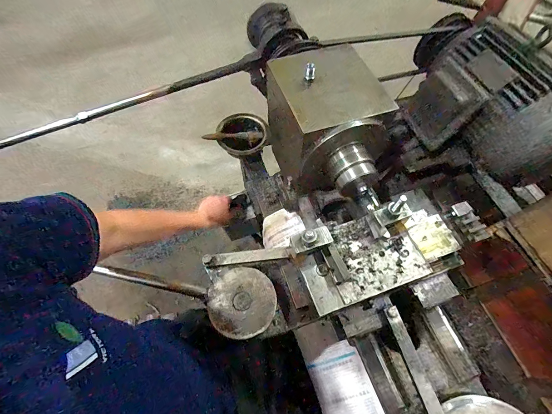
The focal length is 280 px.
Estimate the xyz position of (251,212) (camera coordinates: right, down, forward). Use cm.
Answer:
(-6.3, 1.3, 71.4)

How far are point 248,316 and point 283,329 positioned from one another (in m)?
0.060

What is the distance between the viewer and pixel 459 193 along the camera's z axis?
1.822 ft

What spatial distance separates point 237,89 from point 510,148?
1.627 meters

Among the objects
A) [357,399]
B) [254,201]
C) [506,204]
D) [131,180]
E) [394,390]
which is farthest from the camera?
[131,180]

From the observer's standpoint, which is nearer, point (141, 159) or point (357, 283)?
point (357, 283)

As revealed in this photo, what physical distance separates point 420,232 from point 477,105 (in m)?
0.251

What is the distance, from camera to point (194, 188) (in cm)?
156.3

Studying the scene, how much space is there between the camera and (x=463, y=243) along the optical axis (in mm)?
457

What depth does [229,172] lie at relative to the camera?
1.589 m

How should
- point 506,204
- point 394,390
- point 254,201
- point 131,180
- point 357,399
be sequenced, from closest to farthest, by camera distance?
point 394,390, point 357,399, point 506,204, point 254,201, point 131,180

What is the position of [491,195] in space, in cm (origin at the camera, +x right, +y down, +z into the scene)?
(40.6, -2.2, 52.7)

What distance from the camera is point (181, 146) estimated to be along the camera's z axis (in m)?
1.689

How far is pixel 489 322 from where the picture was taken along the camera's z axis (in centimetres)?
53.2

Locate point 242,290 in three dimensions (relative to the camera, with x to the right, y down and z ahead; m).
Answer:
(-0.050, 0.125, 0.416)

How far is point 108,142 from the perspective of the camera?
1.711m

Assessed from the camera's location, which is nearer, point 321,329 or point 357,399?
point 357,399

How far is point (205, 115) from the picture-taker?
1.899 meters

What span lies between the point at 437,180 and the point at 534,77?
0.708 ft

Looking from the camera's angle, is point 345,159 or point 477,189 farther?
point 477,189

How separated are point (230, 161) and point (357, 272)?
1.317 metres

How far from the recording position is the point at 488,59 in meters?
0.488

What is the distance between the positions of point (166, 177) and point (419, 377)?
1.521m
